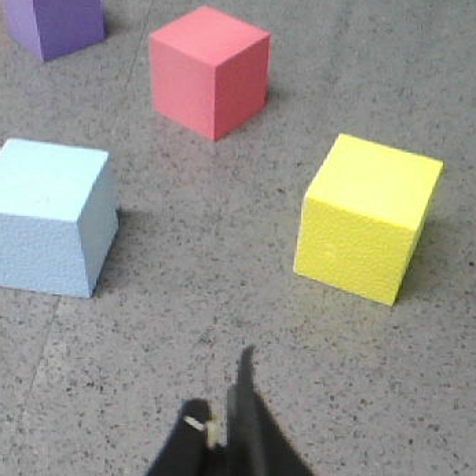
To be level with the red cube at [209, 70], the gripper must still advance 37 cm.
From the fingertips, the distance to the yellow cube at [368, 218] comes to 25 cm.
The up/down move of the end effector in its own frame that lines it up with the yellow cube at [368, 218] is 3 cm down.
